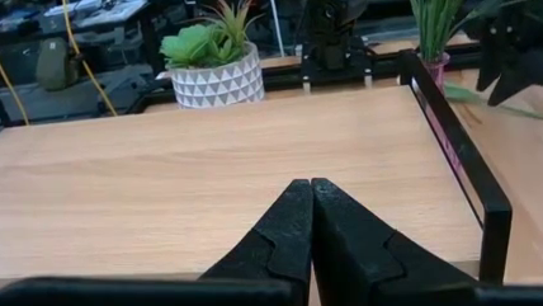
Estimate the camera's range to the spot at pixel x=211, y=62. Use inches. -> 22.1
What is the depth value of the spot at pixel x=316, y=108? Use inches. -> 13.8
Could you tell me how far apart the spot at pixel x=253, y=151 and the spot at pixel x=132, y=130 really are? Use inches. -> 5.1
